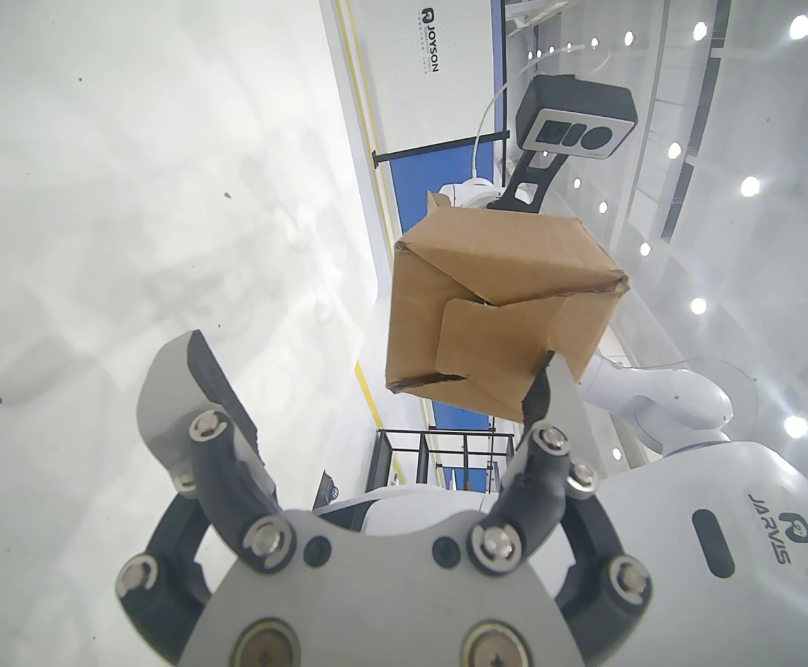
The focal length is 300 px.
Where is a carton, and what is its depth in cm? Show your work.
Pixel: (499, 314)
Edge pixels: (392, 296), (606, 329)
Apparent size = √((606 − 392)² + (329 − 296)²) = 217 px
Actual size ≈ 8.1 cm
Depth = focal length × actual size / apparent size = 300 × 8.1 / 217 = 11.2 cm
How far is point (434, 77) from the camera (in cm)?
227.3
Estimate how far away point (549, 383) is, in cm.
10.0
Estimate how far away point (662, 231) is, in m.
4.384
